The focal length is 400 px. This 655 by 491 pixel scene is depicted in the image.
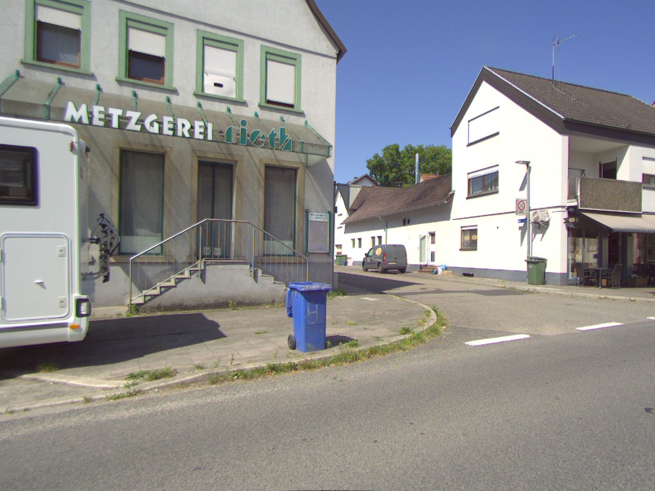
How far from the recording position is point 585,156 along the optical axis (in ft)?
61.9

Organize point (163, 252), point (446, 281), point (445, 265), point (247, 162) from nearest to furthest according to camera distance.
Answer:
point (163, 252)
point (247, 162)
point (446, 281)
point (445, 265)

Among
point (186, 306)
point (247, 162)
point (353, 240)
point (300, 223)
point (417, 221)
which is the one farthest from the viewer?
point (353, 240)

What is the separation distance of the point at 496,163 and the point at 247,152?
13.8m

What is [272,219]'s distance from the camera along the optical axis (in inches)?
441

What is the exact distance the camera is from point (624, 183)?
55.1ft

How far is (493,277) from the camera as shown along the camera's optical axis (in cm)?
1907

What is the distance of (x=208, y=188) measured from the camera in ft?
35.5

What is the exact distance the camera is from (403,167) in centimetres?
5502

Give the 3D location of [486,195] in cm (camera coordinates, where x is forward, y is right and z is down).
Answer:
(2021, 802, -242)

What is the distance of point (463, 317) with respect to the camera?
8.64 meters

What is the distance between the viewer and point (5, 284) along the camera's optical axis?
4.44m

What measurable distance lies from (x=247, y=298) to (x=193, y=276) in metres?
1.31

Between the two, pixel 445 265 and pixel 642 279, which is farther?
pixel 445 265

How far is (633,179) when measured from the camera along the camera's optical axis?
1695 cm

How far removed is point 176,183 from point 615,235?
717 inches

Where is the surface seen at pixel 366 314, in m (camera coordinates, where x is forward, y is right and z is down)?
(8.38, 0.81, 1.38)

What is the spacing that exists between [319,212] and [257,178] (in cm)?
195

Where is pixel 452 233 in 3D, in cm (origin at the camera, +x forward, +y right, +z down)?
(2299, 712, -64)

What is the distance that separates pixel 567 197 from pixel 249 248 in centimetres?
1309

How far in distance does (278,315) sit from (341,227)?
112 feet

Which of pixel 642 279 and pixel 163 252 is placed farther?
pixel 642 279

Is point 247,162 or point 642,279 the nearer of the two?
point 247,162
